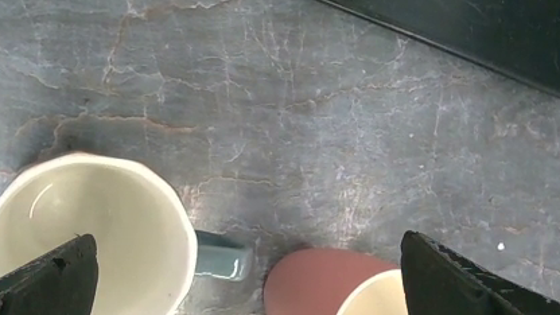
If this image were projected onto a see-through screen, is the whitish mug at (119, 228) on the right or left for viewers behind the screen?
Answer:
Right
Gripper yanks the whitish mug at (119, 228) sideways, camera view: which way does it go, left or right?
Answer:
Right
